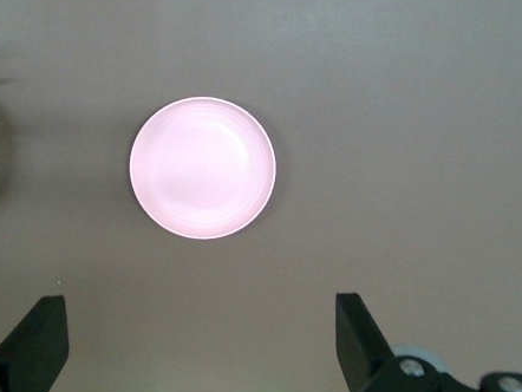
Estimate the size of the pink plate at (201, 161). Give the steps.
Actual size ≈ 19.6 cm
Edges: (130, 167), (274, 167)
Apparent size = 274 − 130 = 144 px
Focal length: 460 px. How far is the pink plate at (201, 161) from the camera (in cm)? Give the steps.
Depth = focal length × actual size / apparent size = 460 × 19.6 / 144 = 62.6 cm
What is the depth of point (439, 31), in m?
0.612
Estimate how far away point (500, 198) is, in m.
0.649
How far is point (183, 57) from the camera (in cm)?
61.9
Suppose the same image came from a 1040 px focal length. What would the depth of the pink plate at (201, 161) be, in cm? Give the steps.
Depth = focal length × actual size / apparent size = 1040 × 19.6 / 144 = 141.6 cm
